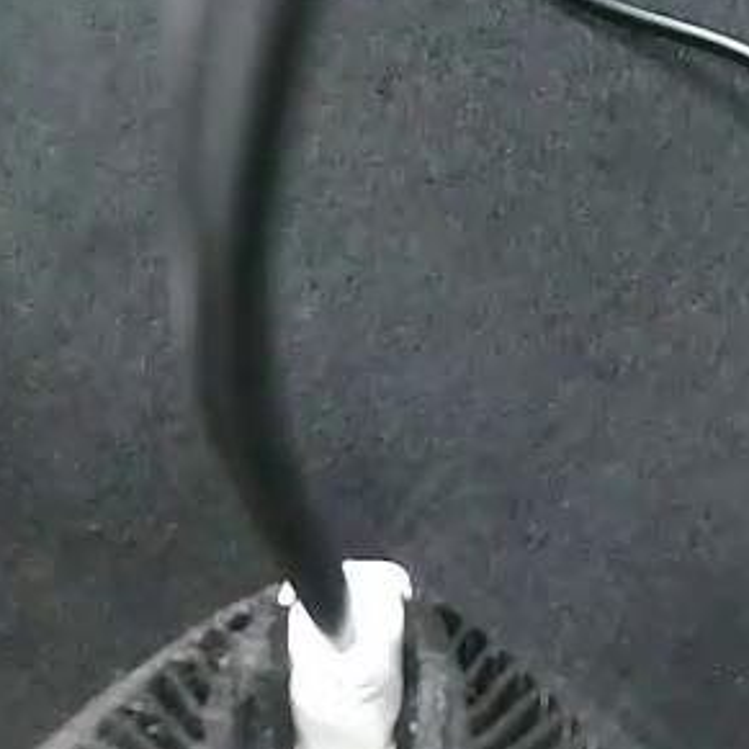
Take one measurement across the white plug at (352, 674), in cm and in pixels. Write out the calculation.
Physical size ≈ 1.2 cm
Edge pixels: (292, 674), (402, 674)
Size in pixels = 402 − 292 = 110 px
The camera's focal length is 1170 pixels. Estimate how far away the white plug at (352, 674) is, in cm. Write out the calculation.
Distance = focal length × physical size ÷ size in pixels = 1170 × 1.2 ÷ 110 = 12.8 cm
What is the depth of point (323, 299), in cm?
22.9
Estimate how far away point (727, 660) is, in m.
0.227
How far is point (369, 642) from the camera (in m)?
0.124
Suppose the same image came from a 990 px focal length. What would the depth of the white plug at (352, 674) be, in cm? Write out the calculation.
Distance = focal length × physical size ÷ size in pixels = 990 × 1.2 ÷ 110 = 10.8 cm
